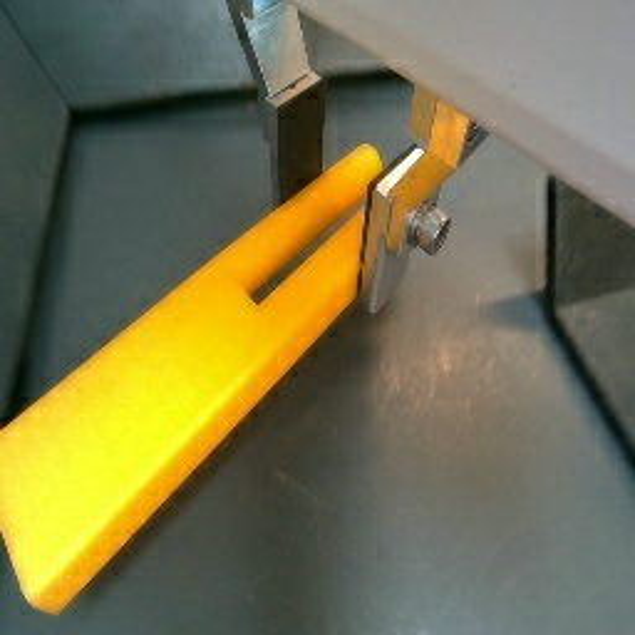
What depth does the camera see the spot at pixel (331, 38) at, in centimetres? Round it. 23 cm
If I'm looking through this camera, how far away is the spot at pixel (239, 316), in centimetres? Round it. 12 cm
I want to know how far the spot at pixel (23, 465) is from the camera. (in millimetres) 94 mm
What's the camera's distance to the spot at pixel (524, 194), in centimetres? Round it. 20 cm
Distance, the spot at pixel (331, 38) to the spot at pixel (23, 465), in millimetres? 223 mm
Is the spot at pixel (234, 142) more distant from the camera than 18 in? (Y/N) N
